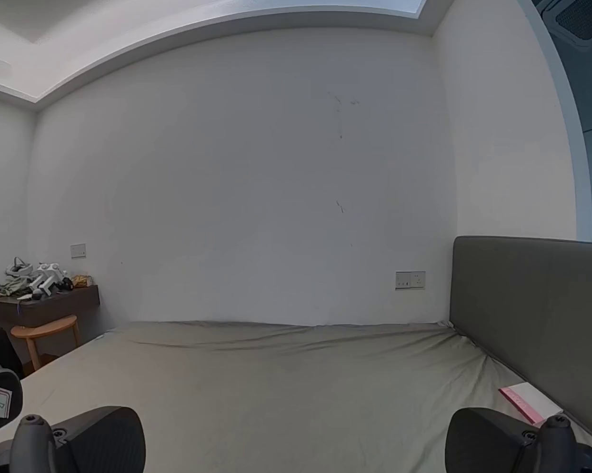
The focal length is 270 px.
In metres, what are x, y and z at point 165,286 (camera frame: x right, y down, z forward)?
(-0.786, 0.281, 1.491)

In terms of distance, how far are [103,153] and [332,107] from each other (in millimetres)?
1530

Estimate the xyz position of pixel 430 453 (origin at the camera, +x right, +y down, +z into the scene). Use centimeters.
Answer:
(32.1, 48.7, 43.3)

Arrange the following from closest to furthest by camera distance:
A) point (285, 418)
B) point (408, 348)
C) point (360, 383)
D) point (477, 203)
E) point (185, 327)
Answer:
1. point (285, 418)
2. point (360, 383)
3. point (408, 348)
4. point (477, 203)
5. point (185, 327)

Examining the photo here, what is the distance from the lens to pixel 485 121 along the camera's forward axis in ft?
3.37

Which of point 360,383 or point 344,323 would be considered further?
point 344,323

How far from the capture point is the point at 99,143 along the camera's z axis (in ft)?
5.06

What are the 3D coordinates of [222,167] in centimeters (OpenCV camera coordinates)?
(-41.0, -39.8, 147.0)

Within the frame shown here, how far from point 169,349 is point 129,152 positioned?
1270 mm

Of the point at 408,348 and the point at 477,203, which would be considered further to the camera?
the point at 477,203

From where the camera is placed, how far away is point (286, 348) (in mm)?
1121

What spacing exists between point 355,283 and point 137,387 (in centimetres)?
113.9

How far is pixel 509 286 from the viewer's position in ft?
2.69

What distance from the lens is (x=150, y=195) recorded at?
59.19 inches

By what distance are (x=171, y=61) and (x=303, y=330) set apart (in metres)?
1.94

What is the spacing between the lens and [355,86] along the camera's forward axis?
141.5cm

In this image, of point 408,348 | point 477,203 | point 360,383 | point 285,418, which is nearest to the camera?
point 285,418

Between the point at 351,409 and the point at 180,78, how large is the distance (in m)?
1.98

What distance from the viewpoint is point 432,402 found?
637 mm

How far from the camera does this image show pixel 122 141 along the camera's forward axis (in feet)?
5.01

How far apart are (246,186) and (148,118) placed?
33.69 inches

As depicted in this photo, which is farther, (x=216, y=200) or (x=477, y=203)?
(x=216, y=200)

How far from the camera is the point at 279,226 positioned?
1442 millimetres
